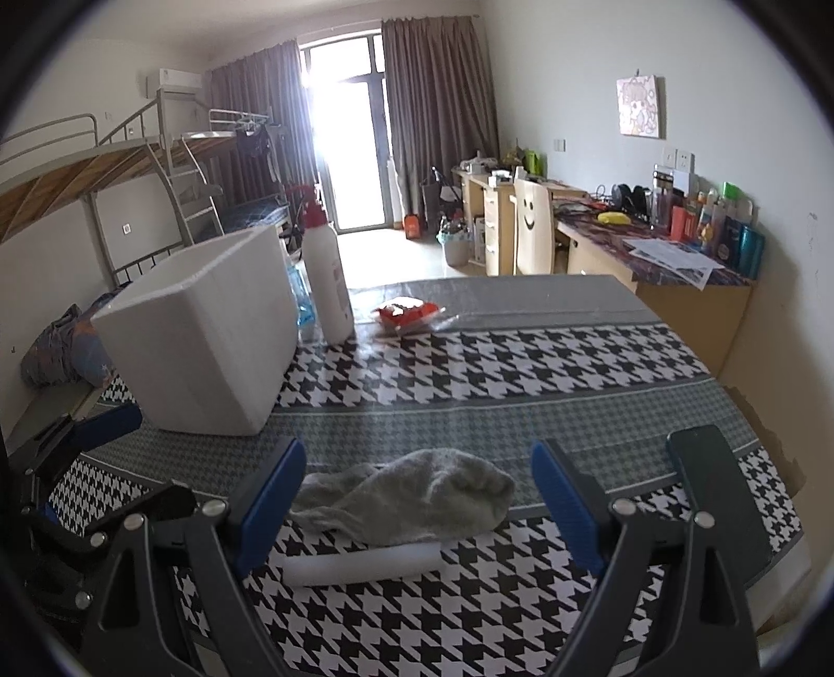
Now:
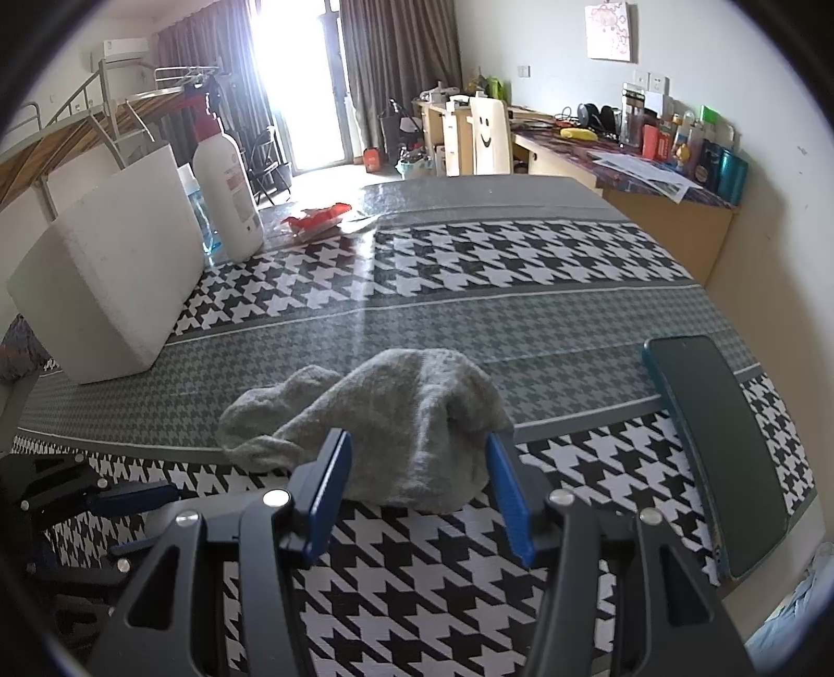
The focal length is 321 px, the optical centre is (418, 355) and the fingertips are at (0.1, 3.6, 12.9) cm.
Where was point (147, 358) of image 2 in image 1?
[258, 425]
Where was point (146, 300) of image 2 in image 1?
[259, 372]
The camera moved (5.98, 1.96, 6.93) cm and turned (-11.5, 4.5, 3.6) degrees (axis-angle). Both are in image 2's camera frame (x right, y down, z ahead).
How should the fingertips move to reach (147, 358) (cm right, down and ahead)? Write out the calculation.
Same point in image 1: (258, 425)
Lens distortion: too large to triangulate
Depth: about 20.0 cm
Right of the camera: about -23.0 cm
Down from the camera: about 0.2 cm
Offset = (right, down, depth) - fingertips = (-23.0, 0.2, 20.0) - (0.1, 3.6, 12.9) = (-23.1, -3.4, 7.1) cm
Between the fingers? no
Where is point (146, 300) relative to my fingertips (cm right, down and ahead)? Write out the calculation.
Same point in image 1: (259, 372)
Lens distortion: too large to triangulate
Depth: about 20.0 cm
Right of the camera: about -23.6 cm
Down from the camera: about -4.8 cm
Offset = (right, down, depth) - fingertips = (-23.6, -4.8, 20.0) - (0.1, 3.6, 12.9) = (-23.7, -8.4, 7.1) cm
Between the fingers? no
